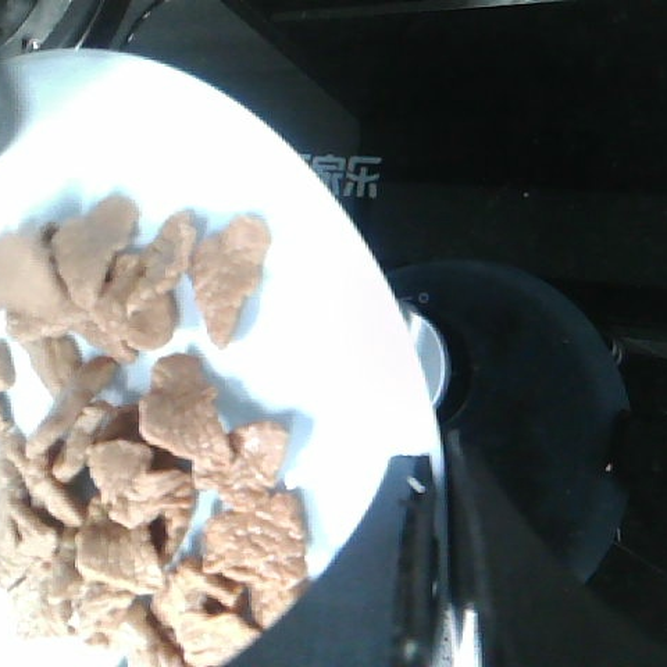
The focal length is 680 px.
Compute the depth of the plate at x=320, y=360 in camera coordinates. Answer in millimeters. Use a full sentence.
The distance from the camera to the plate at x=320, y=360 is 124 mm.
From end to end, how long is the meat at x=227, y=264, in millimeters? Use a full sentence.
The estimate for the length of the meat at x=227, y=264 is 24 mm.
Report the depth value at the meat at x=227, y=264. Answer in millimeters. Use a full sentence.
The meat at x=227, y=264 lies at roughly 127 mm from the camera.
